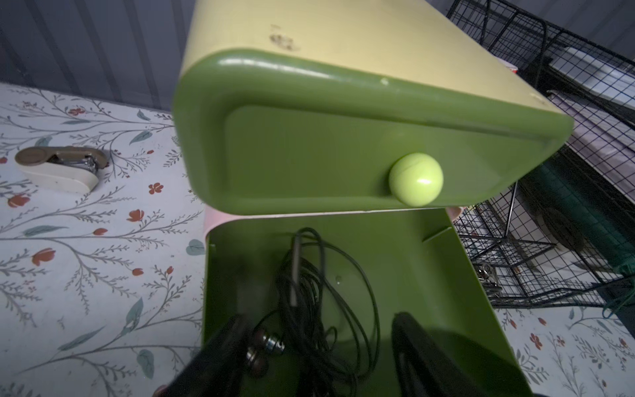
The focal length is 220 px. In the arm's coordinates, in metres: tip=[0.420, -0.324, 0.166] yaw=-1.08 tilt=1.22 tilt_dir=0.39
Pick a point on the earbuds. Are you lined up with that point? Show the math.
Earbuds: pixel (264, 347)
Spot straight below the gripper: (289, 354)
Error right in the picture ≈ -0.017 m
Error up in the picture ≈ 0.002 m
Picture right, in the arm's axes = (cos(yaw), sin(yaw)) = (cos(-1.08), sin(-1.08)) = (0.471, -0.882)
Picture up, in the arm's axes = (-sin(yaw), cos(yaw)) = (0.882, 0.471)
Move = error right × picture right + error up × picture up = -0.017 × (0.471, -0.882) + 0.002 × (0.882, 0.471) = (-0.006, 0.016) m
Target = tip + move = (0.420, -0.324) + (-0.006, 0.016) = (0.414, -0.308) m
Distance to move = √((-0.006)² + 0.016²) = 0.017 m
Lined up (within 0.02 m)? 0.017 < 0.02, so yes
